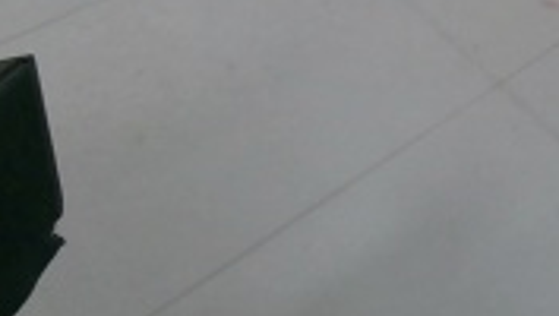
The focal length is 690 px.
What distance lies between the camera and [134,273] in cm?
16.5

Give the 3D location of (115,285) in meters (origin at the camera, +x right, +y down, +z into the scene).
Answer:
(-0.037, 0.029, 0.163)

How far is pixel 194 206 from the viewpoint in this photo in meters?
0.174

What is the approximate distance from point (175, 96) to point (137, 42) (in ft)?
0.074

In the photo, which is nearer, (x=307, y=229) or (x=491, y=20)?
(x=307, y=229)

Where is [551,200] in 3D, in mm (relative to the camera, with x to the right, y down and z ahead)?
(73, 11, 178)

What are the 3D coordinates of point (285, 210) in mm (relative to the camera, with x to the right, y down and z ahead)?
(2, 13, 175)

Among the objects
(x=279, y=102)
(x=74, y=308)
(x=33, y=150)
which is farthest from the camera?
(x=279, y=102)

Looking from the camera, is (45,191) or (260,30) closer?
(45,191)

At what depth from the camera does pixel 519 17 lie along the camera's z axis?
0.213m

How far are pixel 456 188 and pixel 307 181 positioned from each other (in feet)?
0.130

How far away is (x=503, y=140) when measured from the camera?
0.187m

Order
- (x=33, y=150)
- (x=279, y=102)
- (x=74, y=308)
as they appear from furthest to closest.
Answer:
(x=279, y=102) > (x=74, y=308) > (x=33, y=150)

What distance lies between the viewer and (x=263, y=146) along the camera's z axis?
184 millimetres

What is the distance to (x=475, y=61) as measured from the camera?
0.665ft

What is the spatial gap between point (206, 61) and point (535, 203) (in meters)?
0.099

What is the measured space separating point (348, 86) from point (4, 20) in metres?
0.100

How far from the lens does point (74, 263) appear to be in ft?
0.544

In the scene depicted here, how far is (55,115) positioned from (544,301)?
0.134m

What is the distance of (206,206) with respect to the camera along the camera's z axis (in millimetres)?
174

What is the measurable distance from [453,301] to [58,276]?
9.2 centimetres

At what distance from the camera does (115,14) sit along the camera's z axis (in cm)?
20.7
